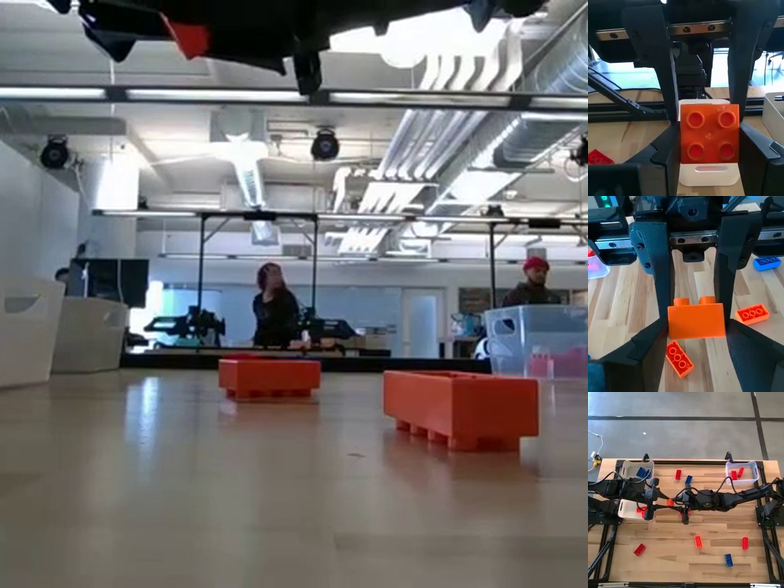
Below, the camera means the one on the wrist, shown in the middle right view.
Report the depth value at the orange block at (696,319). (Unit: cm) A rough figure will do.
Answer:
11 cm.
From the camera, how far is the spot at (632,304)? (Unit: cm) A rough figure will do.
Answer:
45 cm.
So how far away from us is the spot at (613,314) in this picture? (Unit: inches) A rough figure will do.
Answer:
17 in.
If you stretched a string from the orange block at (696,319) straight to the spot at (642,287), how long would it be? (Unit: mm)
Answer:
401 mm.
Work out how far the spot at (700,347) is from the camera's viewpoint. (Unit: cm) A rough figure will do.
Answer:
37 cm.
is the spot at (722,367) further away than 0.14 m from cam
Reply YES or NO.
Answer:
YES.
